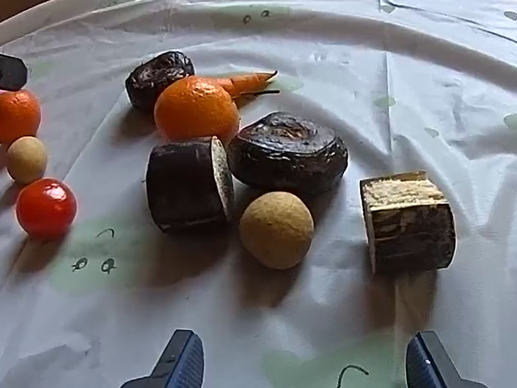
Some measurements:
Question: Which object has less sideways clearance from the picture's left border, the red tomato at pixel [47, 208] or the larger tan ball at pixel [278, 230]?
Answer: the red tomato

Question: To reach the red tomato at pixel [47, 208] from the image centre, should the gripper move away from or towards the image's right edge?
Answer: away from

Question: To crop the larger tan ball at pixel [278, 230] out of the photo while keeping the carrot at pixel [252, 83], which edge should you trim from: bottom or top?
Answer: bottom

